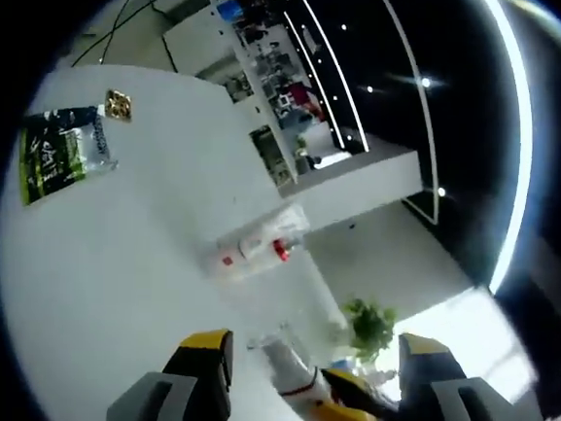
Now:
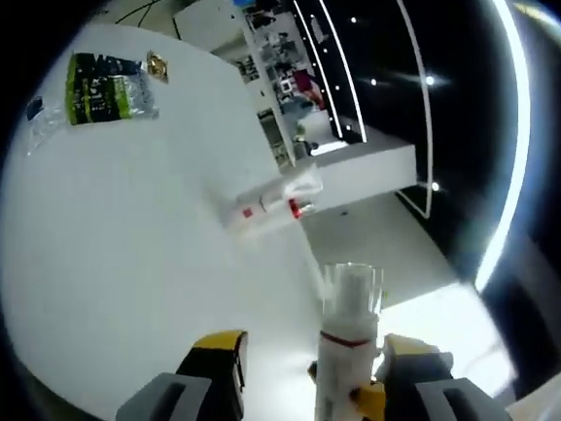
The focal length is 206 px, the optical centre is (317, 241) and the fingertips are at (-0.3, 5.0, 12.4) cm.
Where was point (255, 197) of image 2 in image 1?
[234, 243]
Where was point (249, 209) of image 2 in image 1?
[228, 257]
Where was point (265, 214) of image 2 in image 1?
[246, 261]
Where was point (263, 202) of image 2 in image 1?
[243, 249]
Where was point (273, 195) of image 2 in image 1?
[253, 241]
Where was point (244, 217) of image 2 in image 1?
[224, 265]
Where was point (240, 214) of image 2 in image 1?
[220, 262]
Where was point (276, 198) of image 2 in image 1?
[256, 244]
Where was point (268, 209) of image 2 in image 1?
[249, 256]
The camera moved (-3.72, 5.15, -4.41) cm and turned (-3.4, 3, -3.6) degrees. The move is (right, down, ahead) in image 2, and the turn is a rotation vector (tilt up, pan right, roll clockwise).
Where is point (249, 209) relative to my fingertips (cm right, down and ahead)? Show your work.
Same point in image 1: (228, 257)
Lens distortion: too large to triangulate
Depth ~ 33.1 cm
Right of the camera ~ -11.4 cm
Down from the camera ~ -5.3 cm
Offset = (right, down, depth) - fingertips = (-11.4, -5.3, 33.1) - (-0.3, 5.0, 12.4) = (-11.1, -10.3, 20.7) cm
Between the fingers? no
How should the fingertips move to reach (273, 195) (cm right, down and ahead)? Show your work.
Same point in image 1: (253, 241)
Lens distortion: small
Corrected for the turn = (253, 241) rotated by (3.4, -3, 3.6) degrees = (241, 224)
Parallax in x = 241 - 273 = -32 px
Pixels from centre = 241 - 317 = -76 px
Depth = (focal length * move right - pixels from centre * move ahead) / parallax = (206 * (-3.72) - (-76) * (-4.41)) / (-32) = (-766.32 - 335.16) / (-32) = -1101.48 / (-32) = 34.4 cm
Right of the camera ~ -7.5 cm
Down from the camera ~ -7.8 cm
Offset = (right, down, depth) - fingertips = (-7.5, -7.8, 34.4) - (-0.3, 5.0, 12.4) = (-7.2, -12.8, 22.0) cm
Between the fingers? no
